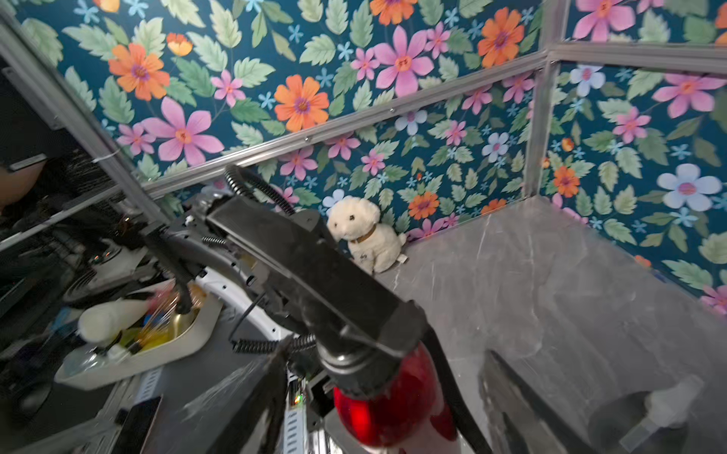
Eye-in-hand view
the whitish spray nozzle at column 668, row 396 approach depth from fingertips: 103 mm
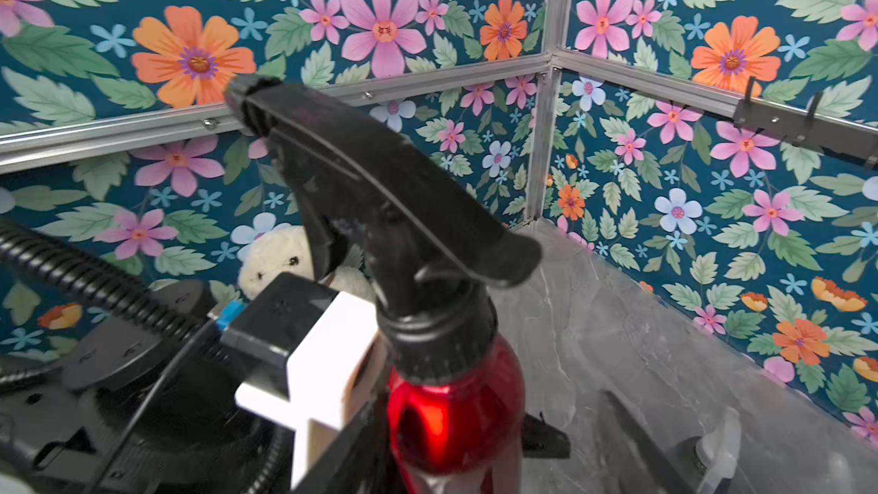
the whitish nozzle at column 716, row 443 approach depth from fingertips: 163 mm
